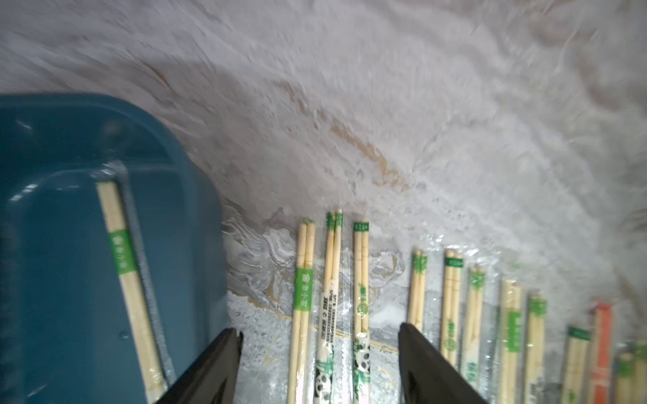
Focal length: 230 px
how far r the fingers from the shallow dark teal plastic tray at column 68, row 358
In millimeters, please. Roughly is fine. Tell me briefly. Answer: Close to 179mm.
